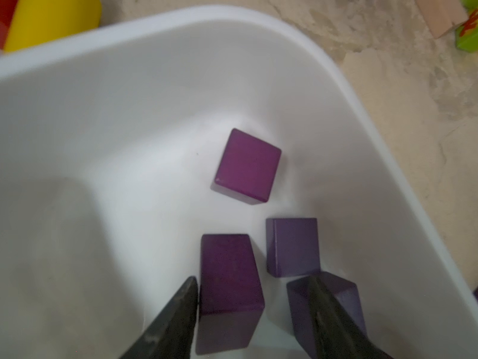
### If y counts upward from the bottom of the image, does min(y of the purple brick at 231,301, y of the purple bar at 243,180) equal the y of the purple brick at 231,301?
Yes

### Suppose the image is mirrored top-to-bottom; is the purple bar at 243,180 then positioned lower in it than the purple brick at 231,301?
Yes

